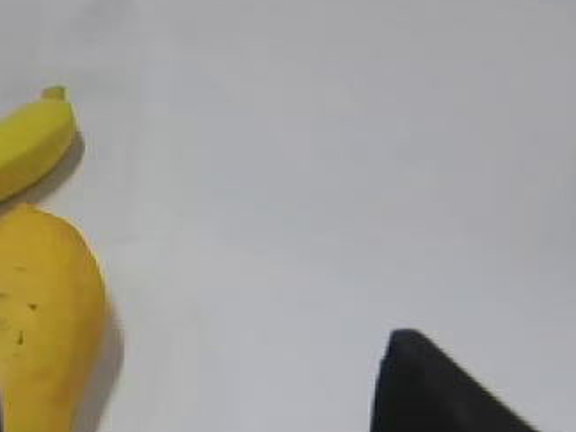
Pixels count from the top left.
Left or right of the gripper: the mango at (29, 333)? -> Left.
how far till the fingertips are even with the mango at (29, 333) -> ~17.4cm.
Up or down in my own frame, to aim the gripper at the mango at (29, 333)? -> Down.
